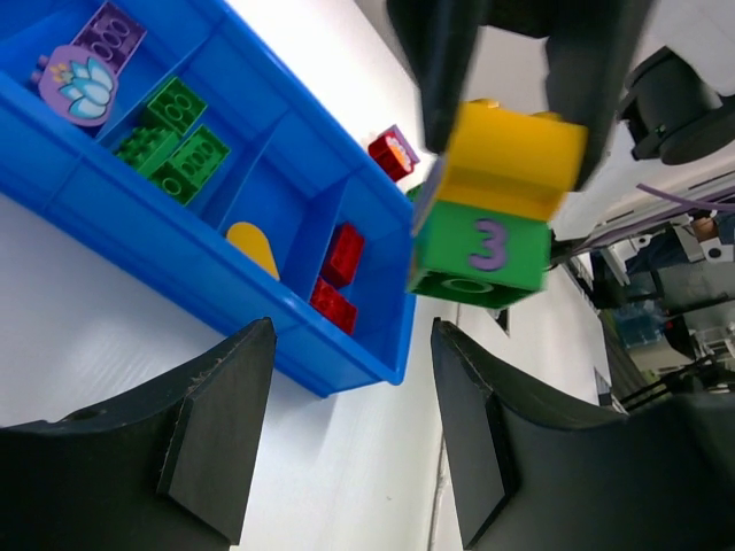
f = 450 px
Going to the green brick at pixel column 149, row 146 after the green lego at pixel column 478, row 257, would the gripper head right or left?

Left

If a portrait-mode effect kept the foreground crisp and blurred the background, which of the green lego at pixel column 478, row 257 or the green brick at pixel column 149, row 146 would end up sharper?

The green lego

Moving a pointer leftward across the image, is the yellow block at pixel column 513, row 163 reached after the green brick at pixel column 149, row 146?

No

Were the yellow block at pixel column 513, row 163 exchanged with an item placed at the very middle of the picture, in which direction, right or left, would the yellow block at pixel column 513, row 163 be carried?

Left

